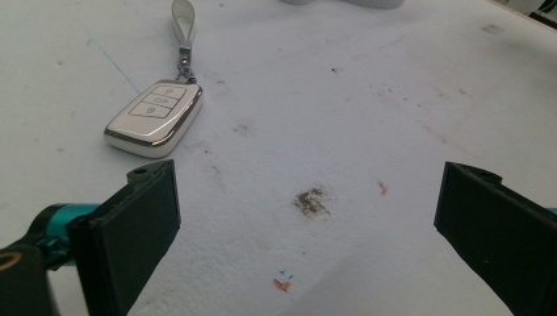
more remote of the spot at pixel (536,45) and the car key fob at (154,117): The spot at pixel (536,45)
lens-to-spot at pixel (322,42) distance: 12.4 inches
camera depth of the spot at pixel (346,199): 7.4 inches
the spot at pixel (155,124) camera range: 6.9 inches
the spot at pixel (536,45) ↔ the car key fob at (154,117) distance: 22.9 inches
camera-to-spot at pixel (109,131) distance: 6.7 inches
distance from camera to the spot at pixel (16,100): 7.4 inches
